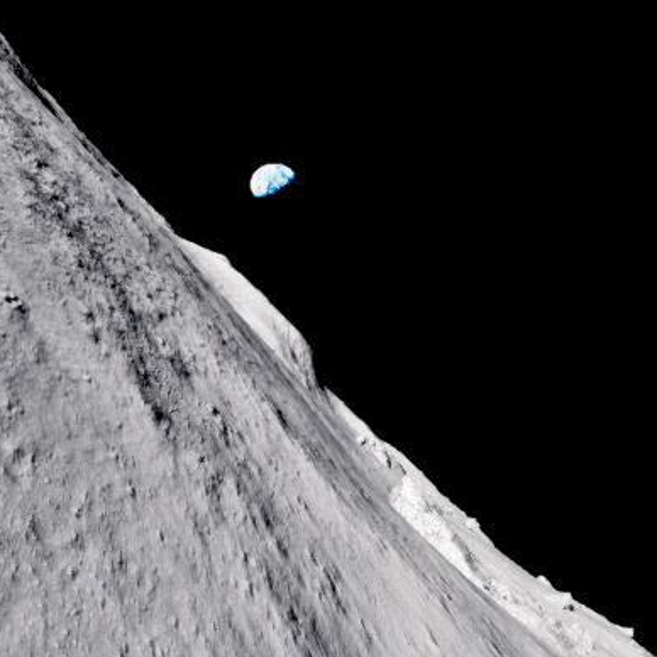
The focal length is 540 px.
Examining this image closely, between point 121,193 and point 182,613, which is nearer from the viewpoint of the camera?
point 182,613

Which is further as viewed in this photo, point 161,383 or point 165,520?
point 161,383

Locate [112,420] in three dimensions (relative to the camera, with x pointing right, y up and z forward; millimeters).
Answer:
(-6597, -2762, 15858)

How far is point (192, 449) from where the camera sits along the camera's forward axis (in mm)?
19711

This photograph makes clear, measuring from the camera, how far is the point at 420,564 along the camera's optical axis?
129 ft

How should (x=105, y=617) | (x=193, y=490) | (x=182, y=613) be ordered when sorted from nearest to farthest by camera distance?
(x=105, y=617)
(x=182, y=613)
(x=193, y=490)

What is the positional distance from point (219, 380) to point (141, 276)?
365 inches

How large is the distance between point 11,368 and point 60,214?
58.4ft

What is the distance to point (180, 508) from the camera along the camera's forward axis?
15.8 metres

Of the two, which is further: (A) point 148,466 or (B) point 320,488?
(B) point 320,488

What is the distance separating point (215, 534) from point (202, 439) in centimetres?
539

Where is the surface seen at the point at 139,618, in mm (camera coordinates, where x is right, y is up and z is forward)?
(-3921, -5856, 11120)

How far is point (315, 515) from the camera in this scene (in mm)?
27046

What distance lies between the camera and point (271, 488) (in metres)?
24.4

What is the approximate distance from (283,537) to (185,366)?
400 inches

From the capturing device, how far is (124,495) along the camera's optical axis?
44.8 ft

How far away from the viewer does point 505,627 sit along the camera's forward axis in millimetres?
46245

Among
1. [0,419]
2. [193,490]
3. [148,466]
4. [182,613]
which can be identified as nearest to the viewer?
[0,419]

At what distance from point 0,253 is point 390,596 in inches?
887

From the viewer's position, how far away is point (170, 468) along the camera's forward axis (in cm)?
1701

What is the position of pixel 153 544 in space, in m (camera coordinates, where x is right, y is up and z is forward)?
(-4.39, -5.25, 13.31)

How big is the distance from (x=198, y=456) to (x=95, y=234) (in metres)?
18.8

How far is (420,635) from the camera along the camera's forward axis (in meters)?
26.1
